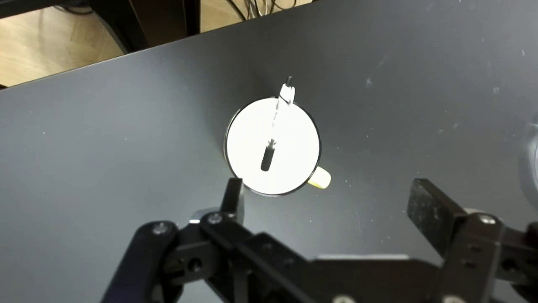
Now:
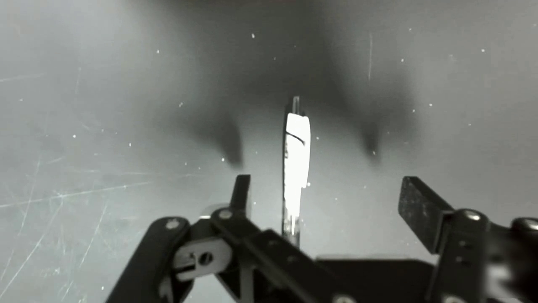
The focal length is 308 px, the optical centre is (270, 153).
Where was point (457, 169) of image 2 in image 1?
hidden
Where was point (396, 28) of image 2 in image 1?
[368, 205]
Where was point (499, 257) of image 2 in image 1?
on the gripper
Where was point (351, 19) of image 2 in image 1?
[349, 205]
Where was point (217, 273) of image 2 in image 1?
on the gripper
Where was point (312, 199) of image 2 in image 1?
hidden
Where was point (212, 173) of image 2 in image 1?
hidden
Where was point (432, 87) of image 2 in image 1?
[390, 227]
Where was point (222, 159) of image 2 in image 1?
hidden
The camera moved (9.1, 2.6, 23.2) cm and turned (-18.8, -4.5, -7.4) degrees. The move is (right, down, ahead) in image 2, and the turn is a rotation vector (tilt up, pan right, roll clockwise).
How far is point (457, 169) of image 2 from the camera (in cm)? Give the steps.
Match in image 1: hidden, so can't triangulate
Estimated depth ≈ 21.7 cm
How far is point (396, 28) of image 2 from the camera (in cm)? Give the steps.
Match in image 1: (368, 205)
Lens distortion: small
Without the rotation = (368, 205) rotated by (18.8, 4.5, 7.4) degrees = (393, 117)
Disparity in y = 117 - 28 = 89 px
Pixels from centre = 117 - 153 = -36 px
Depth = (focal length × move down - pixels from centre × move ahead) / disparity = (308 × 2.6 - (-36) × 23.2) / 89 = (800.8 - (-835.2)) / 89 = 1636 / 89 = 18.4 cm
